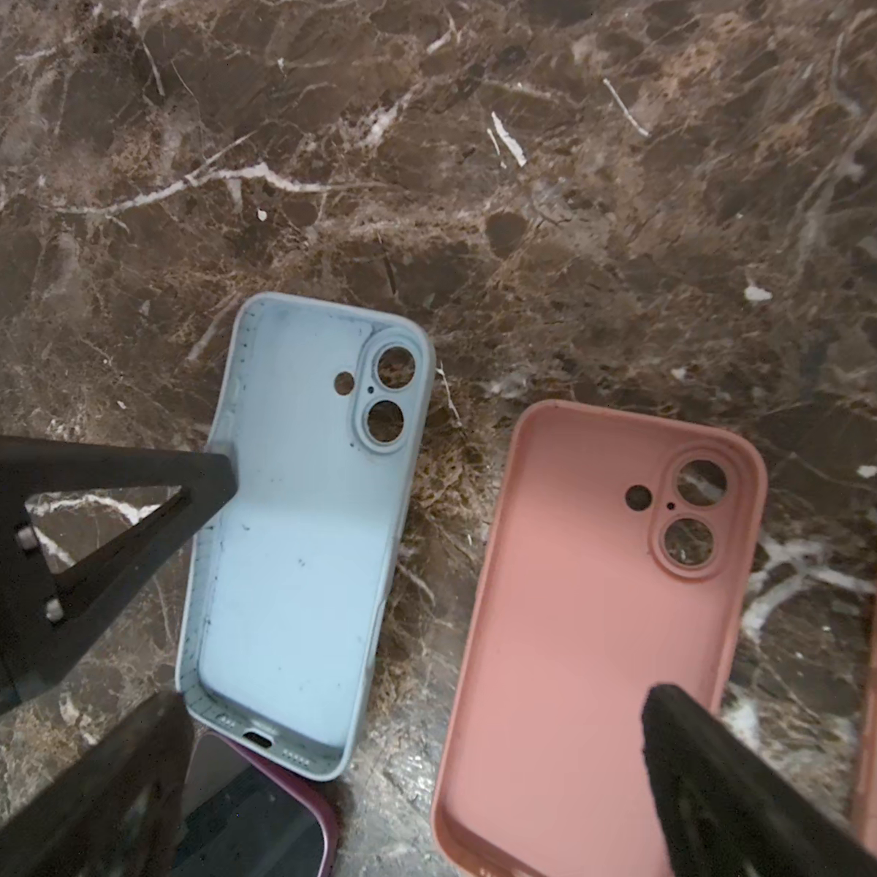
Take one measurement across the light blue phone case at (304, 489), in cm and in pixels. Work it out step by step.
Real size ≈ 15.4 cm
Opposite edges: (251, 749), (342, 305)
Size in the image = √((342 - 251)² + (749 - 305)²) = 453 px
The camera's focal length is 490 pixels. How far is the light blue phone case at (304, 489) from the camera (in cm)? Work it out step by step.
Distance from the camera = focal length · real size / size in the image = 490 · 15.4 / 453 = 16.7 cm
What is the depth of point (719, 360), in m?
0.155
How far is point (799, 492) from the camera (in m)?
0.143
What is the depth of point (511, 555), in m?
0.172
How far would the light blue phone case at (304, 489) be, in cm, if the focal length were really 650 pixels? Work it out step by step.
Distance from the camera = focal length · real size / size in the image = 650 · 15.4 / 453 = 22.1 cm
